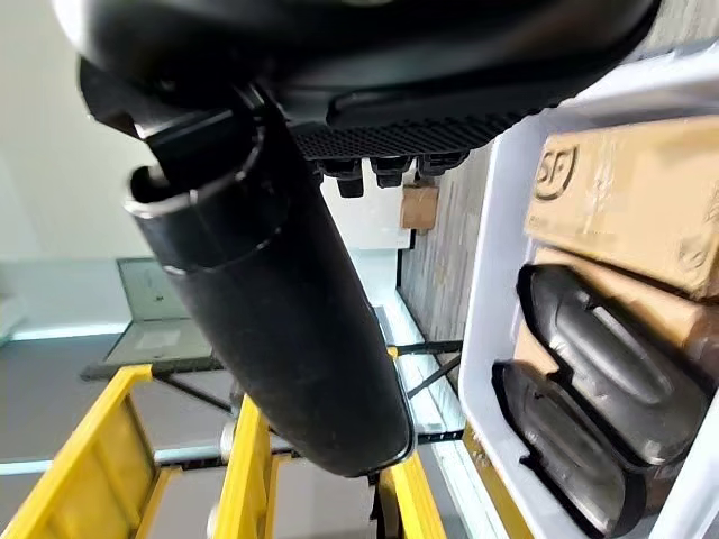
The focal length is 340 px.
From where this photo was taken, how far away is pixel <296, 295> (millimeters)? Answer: 68mm.
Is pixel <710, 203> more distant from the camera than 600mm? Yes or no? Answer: No.
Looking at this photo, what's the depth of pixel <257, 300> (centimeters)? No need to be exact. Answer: 7cm.
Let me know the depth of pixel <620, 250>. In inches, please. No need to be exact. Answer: 15in.
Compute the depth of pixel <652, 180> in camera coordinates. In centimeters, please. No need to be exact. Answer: 35cm.
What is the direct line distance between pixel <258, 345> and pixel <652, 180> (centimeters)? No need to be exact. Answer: 44cm.
